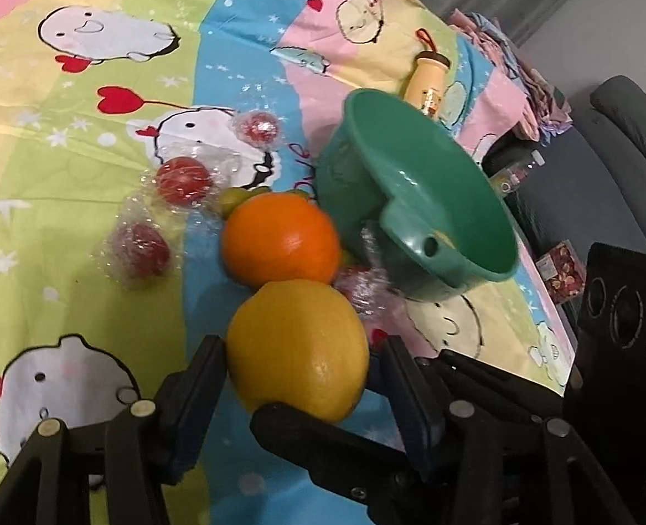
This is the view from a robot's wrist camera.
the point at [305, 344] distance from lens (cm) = 10
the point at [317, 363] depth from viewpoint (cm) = 10
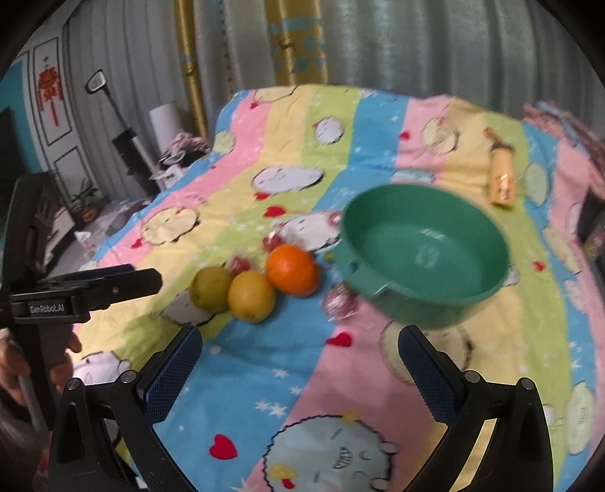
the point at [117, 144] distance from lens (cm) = 93
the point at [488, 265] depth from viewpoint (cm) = 22
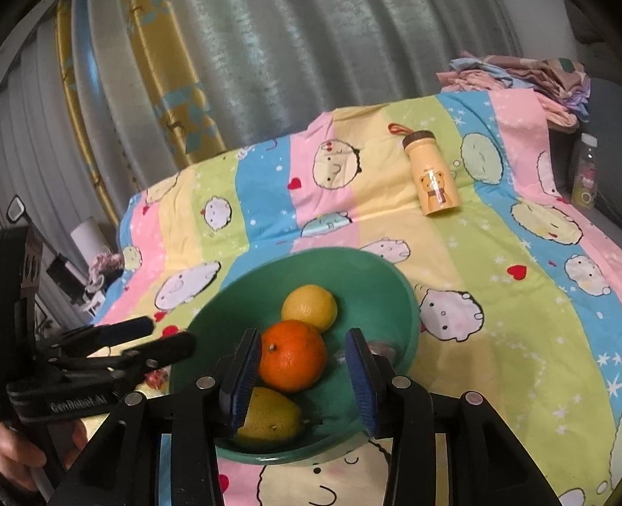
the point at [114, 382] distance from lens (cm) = 8
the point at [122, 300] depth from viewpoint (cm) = 50
